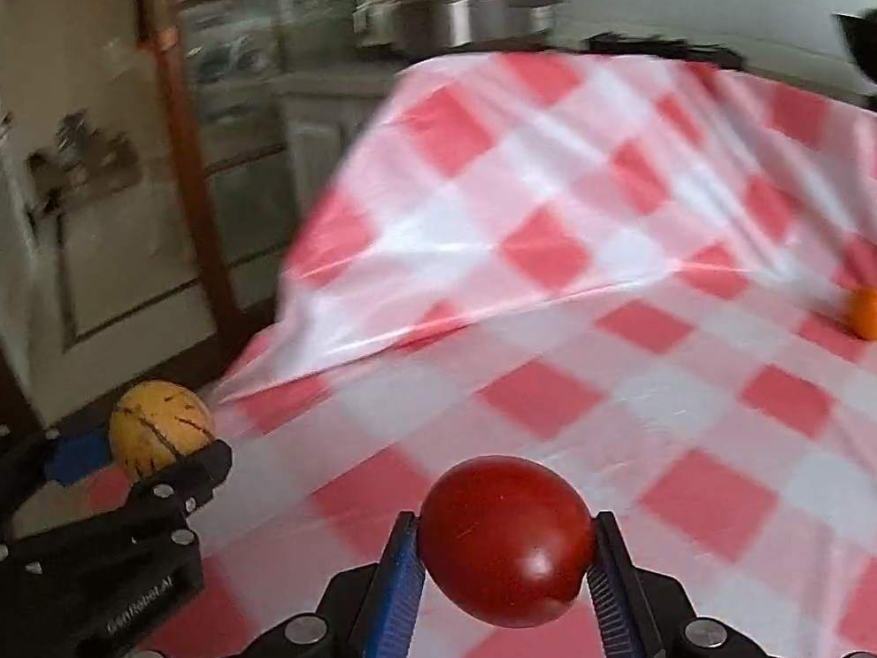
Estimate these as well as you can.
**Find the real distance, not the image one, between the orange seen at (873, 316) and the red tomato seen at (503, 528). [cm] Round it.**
39 cm

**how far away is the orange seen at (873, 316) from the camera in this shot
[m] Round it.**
0.35 m

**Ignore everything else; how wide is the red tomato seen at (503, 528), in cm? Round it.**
4 cm

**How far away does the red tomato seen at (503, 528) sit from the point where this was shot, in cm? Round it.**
10 cm

